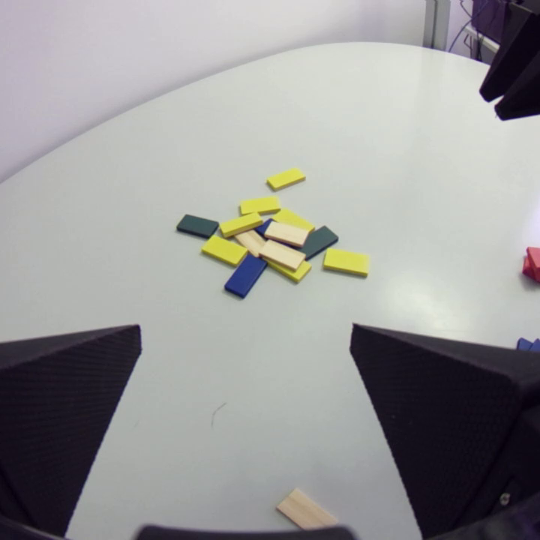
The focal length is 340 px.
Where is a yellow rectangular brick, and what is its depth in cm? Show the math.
Pixel: (243, 223)
Edge pixels: (221, 231), (261, 217)
Size in the image = sqrt((261 - 221)**2 + (231 - 217)**2) = 42 px
Real size ~ 4.2 cm
Depth = focal length * real size / size in the image = 340 * 4.2 / 42 = 34.0 cm
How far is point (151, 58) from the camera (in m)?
0.588
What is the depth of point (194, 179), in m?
0.420
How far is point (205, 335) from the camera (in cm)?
27.7
